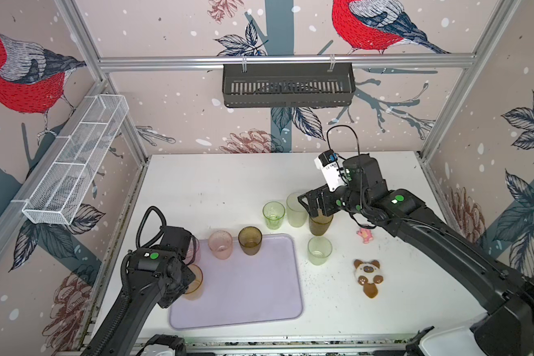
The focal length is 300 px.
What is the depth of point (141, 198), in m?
1.100
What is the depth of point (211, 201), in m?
1.082
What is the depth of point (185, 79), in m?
1.017
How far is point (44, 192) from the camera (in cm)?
69.3
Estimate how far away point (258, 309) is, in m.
0.834
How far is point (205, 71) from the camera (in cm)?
98.7
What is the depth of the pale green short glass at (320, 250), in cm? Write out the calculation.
Edges: (320, 235), (320, 265)
Actual span ~ 9.4 cm
Span in pixels = 265 - 235 = 30 px
Depth = focal length * actual span / span in pixels = 300 * 9.4 / 30 = 94.0 cm
